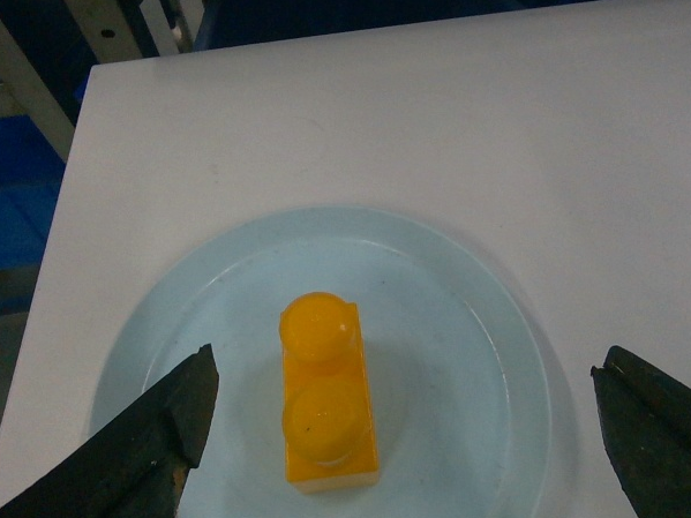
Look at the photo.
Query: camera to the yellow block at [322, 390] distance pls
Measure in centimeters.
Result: 14.5
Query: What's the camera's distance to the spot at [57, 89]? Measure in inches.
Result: 19.1
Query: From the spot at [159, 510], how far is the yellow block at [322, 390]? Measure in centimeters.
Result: 7.0
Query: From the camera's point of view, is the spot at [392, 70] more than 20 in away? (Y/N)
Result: N
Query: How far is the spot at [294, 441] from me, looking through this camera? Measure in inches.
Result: 5.5
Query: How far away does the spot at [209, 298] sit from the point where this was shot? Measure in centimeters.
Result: 22.9
